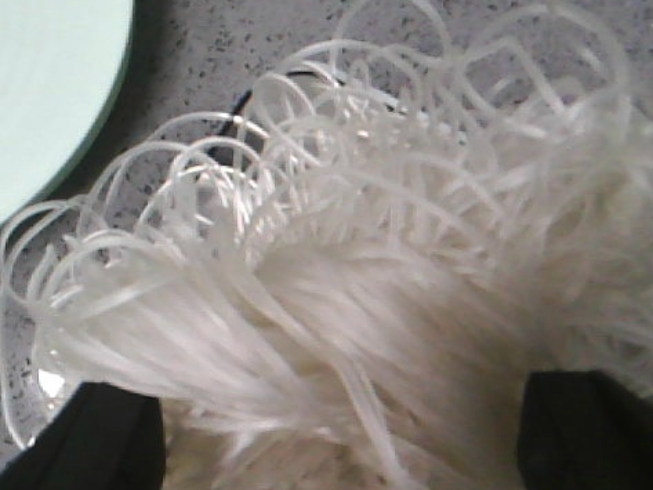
**Looking at this photo, what's the depth of the spot at <131, 163>?
[A] 8.8 in [B] 4.7 in**
[A]

**Depth reading at the spot at <11, 94>?
[A] 9.1 in [B] 15.9 in [C] 5.2 in**
[A]

**In this picture, how far from the camera is the spot at <318, 200>?
[A] 3.8 in [B] 5.4 in [C] 2.6 in [D] 1.8 in**
[B]

**the camera and the spot at <587, 57> less than 20 in apart?
[A] Yes [B] No**
[A]

**The spot at <307, 209> and the spot at <243, 82>: which of them is farther from the lens?
[A] the spot at <307, 209> [B] the spot at <243, 82>**
[B]

**What's the distance from my viewpoint to the spot at <574, 131>?
[A] 11.3 in [B] 6.0 in [C] 21.3 in**
[B]

